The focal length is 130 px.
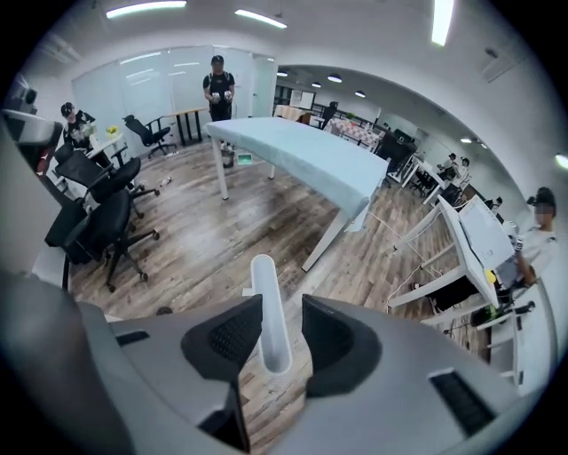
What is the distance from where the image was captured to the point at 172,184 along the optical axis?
1394 mm

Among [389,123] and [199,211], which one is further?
[389,123]

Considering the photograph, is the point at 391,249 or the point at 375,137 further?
the point at 375,137

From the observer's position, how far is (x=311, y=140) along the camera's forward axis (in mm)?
712

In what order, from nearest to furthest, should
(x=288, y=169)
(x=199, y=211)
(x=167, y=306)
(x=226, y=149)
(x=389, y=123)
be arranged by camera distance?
(x=288, y=169) < (x=167, y=306) < (x=199, y=211) < (x=226, y=149) < (x=389, y=123)

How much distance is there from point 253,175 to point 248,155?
505mm

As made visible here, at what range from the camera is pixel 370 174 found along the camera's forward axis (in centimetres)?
54.8

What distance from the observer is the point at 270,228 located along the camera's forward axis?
1.203 m

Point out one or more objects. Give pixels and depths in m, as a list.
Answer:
- light blue table [302, 156]: 0.516 m

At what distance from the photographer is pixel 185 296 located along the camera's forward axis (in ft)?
2.445

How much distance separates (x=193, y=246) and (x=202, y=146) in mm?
2346

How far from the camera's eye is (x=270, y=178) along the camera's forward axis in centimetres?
170.3

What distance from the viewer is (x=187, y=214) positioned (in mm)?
1156

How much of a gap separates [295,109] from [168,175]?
2.966 metres

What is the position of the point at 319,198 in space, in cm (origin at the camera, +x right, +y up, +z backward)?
(44.4, 38.7, -159.4)

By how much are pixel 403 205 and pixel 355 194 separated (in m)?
2.533

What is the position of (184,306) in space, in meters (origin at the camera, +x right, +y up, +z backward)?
(-0.659, -0.507, -0.706)

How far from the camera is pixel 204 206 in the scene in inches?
49.13
